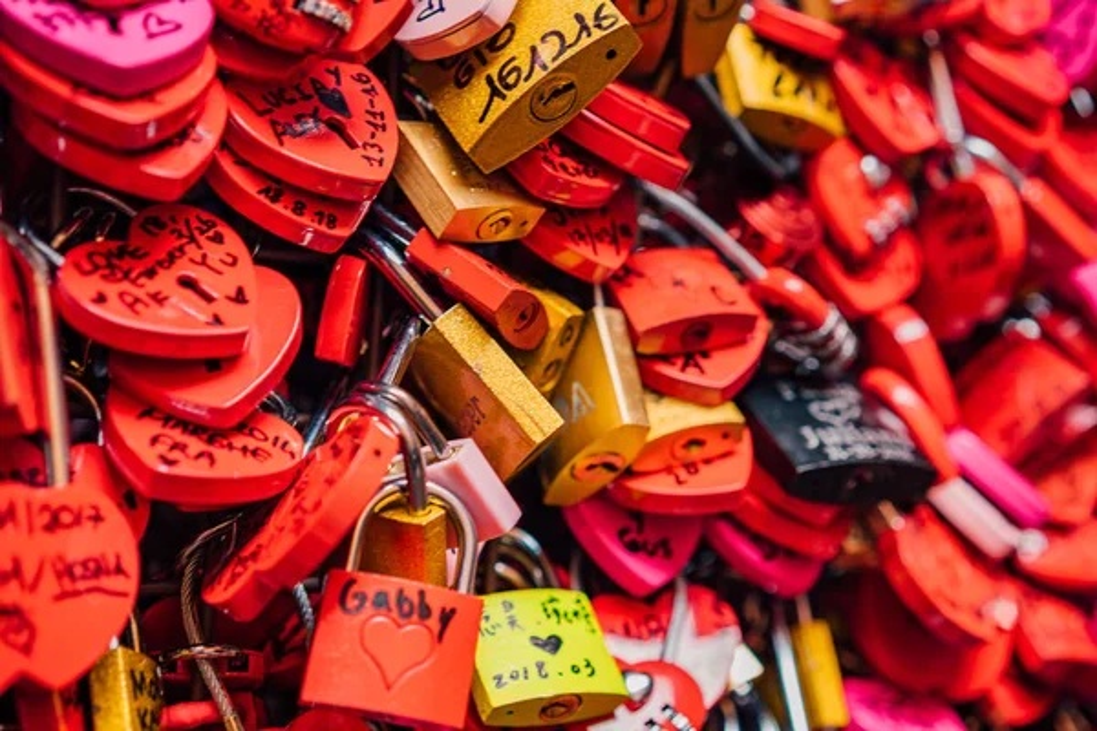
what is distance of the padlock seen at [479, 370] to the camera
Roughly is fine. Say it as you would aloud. Thirty-six centimetres.
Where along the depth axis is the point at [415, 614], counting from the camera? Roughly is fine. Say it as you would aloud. Thirty-four centimetres.
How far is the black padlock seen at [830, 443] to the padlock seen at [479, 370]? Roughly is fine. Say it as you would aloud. Ten centimetres.
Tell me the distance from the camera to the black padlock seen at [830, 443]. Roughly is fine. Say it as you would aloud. Forty-two centimetres.
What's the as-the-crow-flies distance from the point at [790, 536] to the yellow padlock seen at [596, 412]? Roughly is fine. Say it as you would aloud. Seven centimetres.
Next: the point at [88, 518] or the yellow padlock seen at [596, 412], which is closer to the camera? The point at [88, 518].
